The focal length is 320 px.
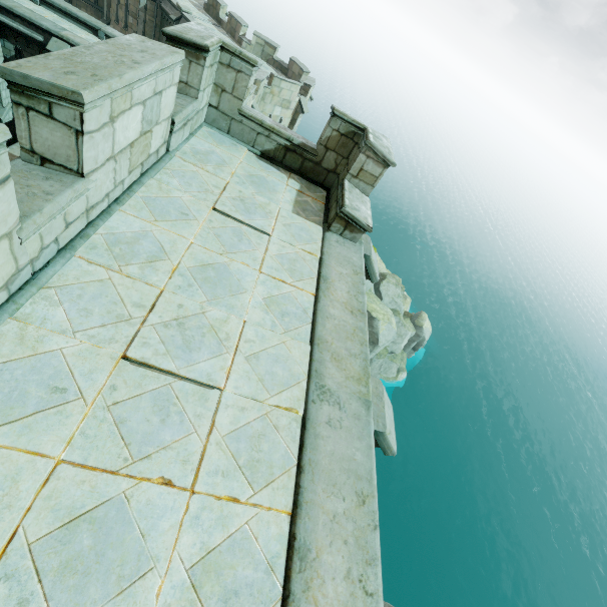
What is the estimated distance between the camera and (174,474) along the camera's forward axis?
2461 mm

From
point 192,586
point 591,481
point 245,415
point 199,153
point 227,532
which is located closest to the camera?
point 192,586

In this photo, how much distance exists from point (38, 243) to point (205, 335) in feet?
5.22

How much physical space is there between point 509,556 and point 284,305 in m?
56.3

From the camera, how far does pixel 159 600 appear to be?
6.64 ft

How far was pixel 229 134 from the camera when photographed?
6.14 meters

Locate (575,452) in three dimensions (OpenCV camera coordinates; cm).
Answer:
(4976, 2715, 5830)

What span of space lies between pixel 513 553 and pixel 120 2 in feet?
243

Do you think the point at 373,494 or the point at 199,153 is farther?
the point at 199,153

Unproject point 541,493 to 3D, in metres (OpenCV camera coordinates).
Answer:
(31.46, 25.04, 42.23)

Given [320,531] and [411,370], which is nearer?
[320,531]

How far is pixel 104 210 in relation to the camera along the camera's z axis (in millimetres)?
3645

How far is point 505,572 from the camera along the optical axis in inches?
1608

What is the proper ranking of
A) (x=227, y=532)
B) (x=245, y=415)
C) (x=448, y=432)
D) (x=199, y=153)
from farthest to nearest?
(x=448, y=432), (x=199, y=153), (x=245, y=415), (x=227, y=532)

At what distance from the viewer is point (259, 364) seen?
3351 millimetres

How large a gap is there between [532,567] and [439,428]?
20.8 meters

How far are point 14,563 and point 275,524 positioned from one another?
5.28 feet

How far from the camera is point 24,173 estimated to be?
2877 mm

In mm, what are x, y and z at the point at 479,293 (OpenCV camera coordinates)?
(40748, -2236, 73675)

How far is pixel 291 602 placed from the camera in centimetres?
224

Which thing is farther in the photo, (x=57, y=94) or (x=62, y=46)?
(x=62, y=46)

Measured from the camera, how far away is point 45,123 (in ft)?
8.93

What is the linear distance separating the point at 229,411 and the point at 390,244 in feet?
227
